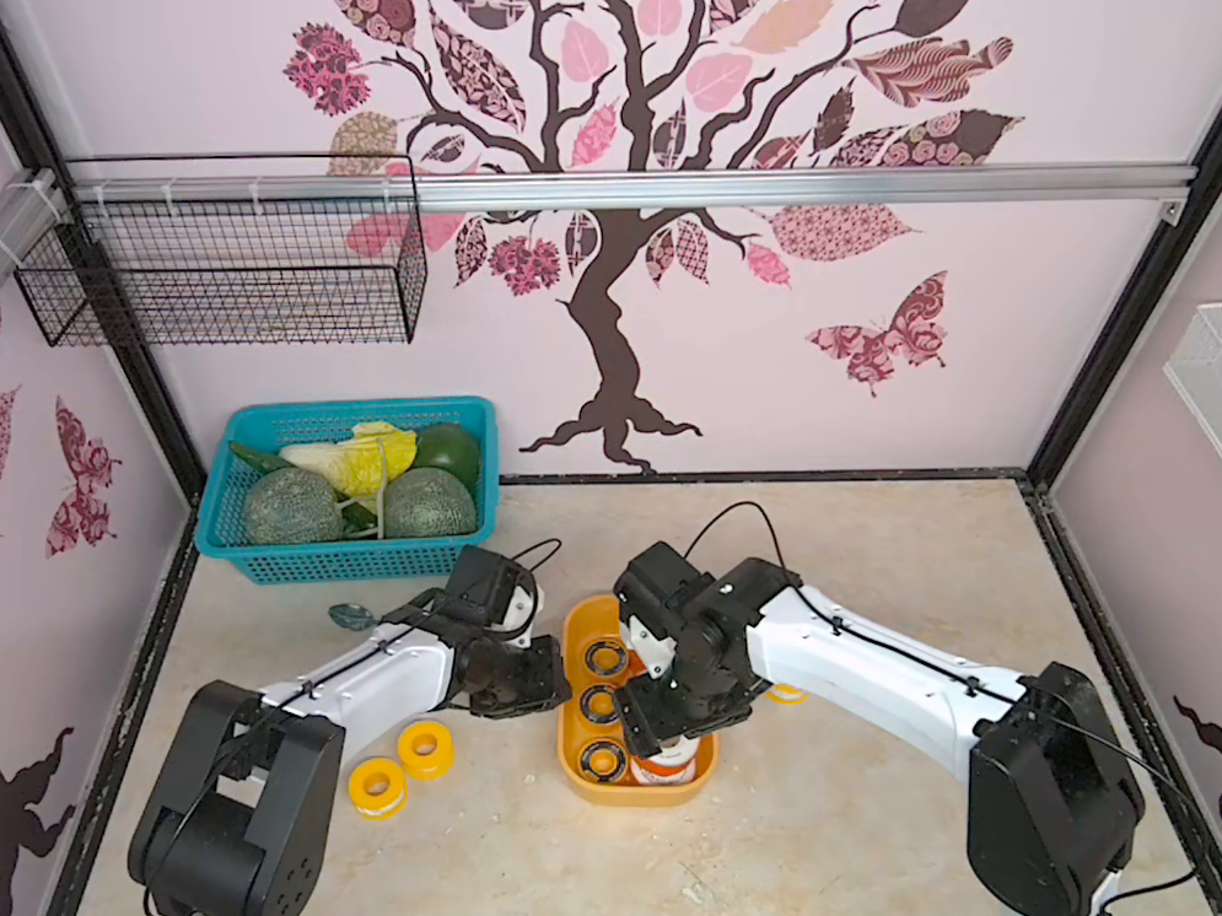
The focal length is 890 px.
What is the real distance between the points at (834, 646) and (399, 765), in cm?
52.2
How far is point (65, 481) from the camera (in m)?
0.985
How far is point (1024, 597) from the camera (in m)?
1.114
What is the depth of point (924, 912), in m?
0.865
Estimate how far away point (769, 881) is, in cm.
88.4
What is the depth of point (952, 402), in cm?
119.7
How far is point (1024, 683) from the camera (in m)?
0.528
